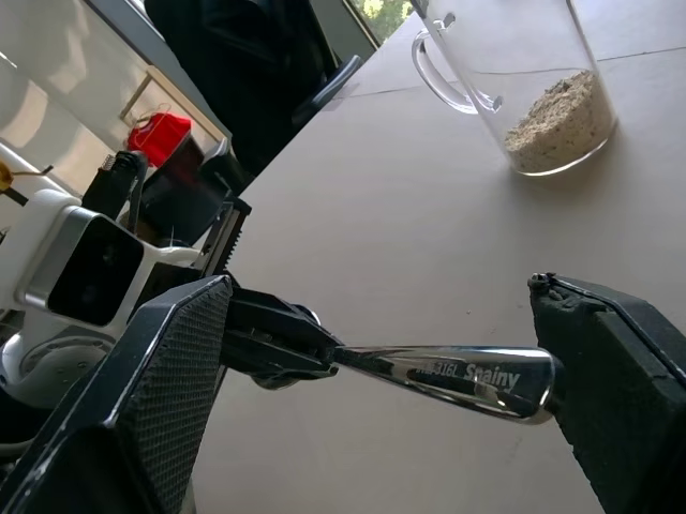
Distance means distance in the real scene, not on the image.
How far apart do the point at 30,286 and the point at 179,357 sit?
118 millimetres

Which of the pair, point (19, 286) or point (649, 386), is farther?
point (19, 286)

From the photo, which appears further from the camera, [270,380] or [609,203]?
[609,203]

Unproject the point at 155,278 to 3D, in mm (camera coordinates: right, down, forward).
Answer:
(-77, 8, 181)

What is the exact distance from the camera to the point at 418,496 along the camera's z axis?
17.0 centimetres

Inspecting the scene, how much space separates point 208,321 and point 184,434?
23 mm

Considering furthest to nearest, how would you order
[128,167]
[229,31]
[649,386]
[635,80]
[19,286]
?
1. [229,31]
2. [635,80]
3. [128,167]
4. [19,286]
5. [649,386]

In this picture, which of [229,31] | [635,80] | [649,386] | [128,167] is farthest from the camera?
[229,31]

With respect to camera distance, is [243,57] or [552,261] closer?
[552,261]

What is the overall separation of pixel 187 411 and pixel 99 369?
0.057ft

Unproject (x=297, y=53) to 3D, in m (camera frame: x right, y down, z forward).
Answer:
(-0.091, -0.472, 0.962)

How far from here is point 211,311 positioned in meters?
0.089

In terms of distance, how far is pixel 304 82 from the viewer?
3.290 feet

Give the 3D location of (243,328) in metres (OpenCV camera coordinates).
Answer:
(-0.038, 0.028, 0.175)

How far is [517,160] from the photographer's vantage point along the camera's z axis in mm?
251

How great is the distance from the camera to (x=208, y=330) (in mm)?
87

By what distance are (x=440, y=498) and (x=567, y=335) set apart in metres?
0.113

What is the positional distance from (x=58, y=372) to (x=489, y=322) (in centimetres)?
23.2

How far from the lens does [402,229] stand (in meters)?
0.305

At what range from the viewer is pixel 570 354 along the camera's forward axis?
8.1 centimetres

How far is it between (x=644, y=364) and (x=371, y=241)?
0.863 ft

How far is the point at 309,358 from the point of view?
15.6 cm

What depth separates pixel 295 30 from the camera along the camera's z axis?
3.068ft
